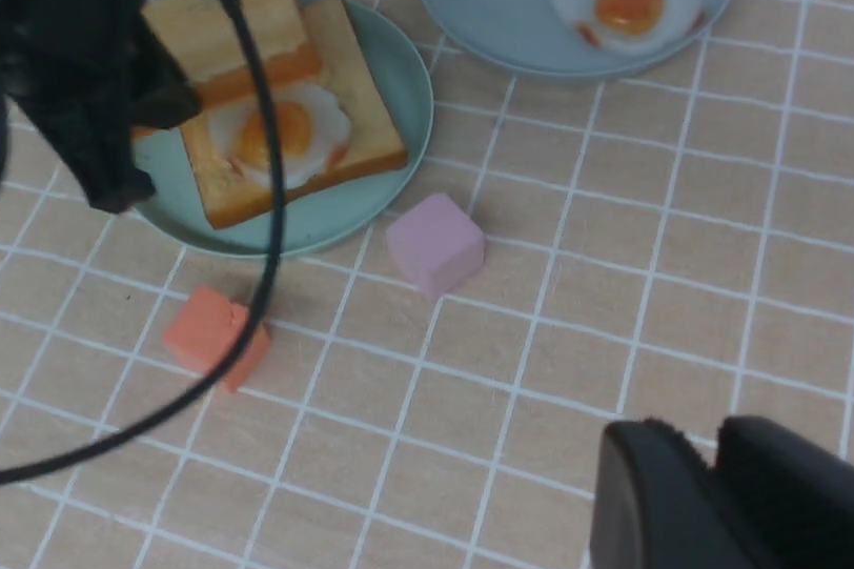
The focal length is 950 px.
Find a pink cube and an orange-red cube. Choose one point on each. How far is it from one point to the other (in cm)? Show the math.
Pink cube: at (434, 238), depth ~ 47.4 cm
Orange-red cube: at (205, 327), depth ~ 47.1 cm
Gap in the image plane ~ 12.2 cm
Depth gap = 47.4 - 47.1 = 0.3 cm
Straight-line distance = sqrt(gap in the image plane**2 + depth gap**2) = sqrt(12.2**2 + 0.3**2) = 12.2 cm
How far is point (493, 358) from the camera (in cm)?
47.6
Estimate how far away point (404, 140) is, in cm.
54.0
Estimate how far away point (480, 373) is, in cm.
47.3
